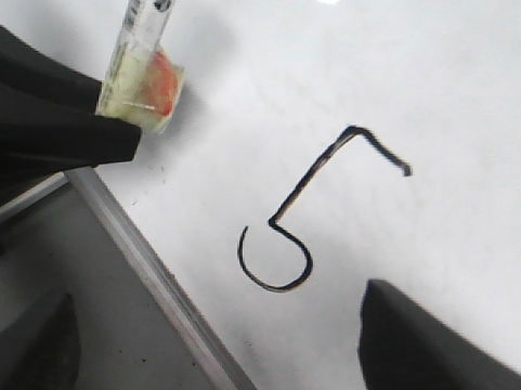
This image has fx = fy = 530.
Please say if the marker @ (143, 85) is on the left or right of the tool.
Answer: left
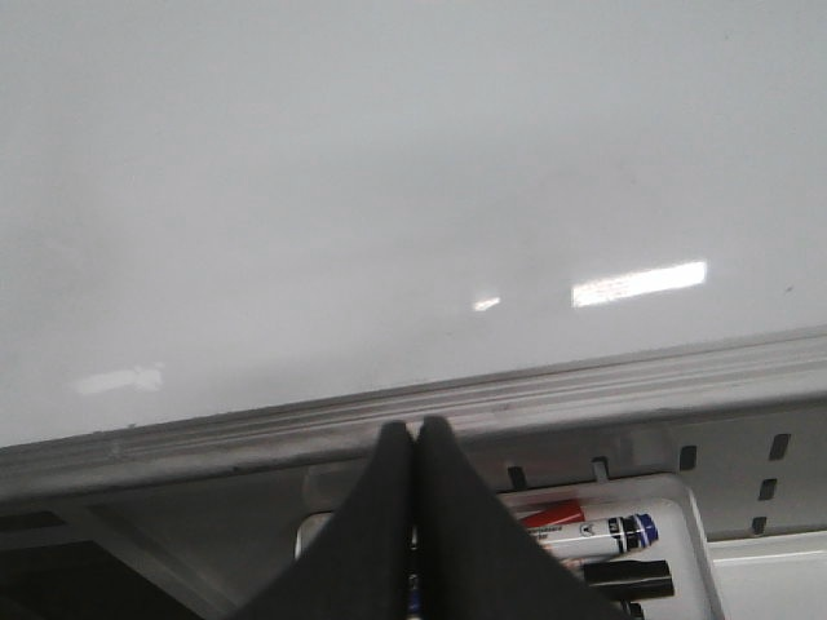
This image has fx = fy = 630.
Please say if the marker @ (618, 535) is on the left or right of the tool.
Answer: right
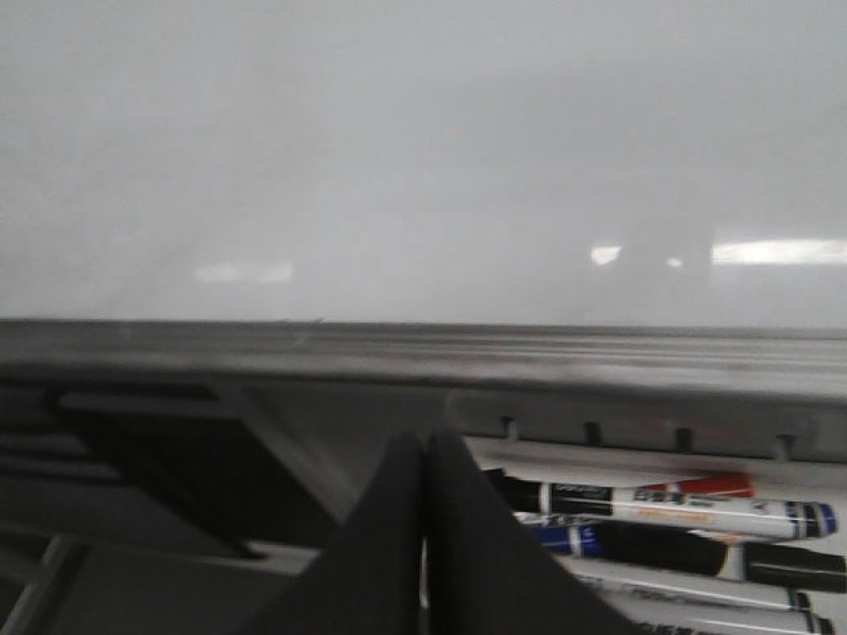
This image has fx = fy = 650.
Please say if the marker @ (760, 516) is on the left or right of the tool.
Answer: right
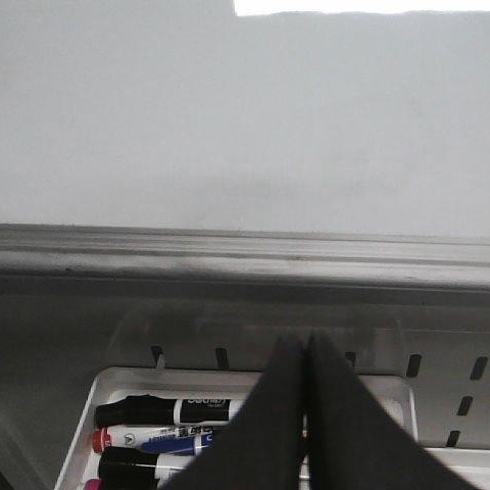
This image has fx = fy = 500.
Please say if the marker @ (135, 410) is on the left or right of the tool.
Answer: left
